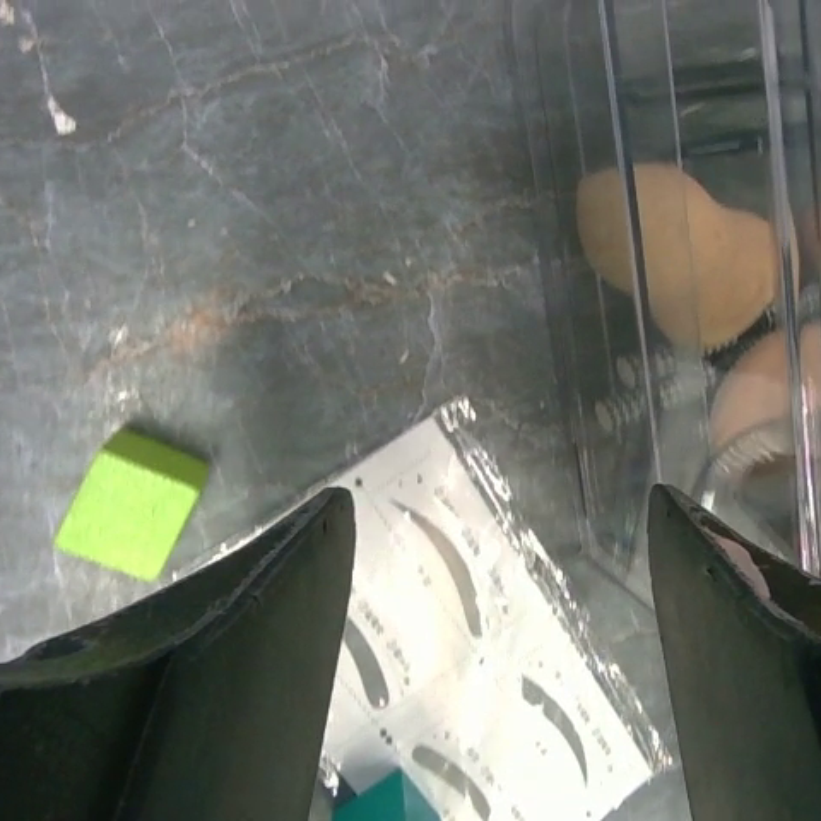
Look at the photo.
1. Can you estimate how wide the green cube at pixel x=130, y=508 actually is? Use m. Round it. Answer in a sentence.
The estimated width of the green cube at pixel x=130, y=508 is 0.02m.
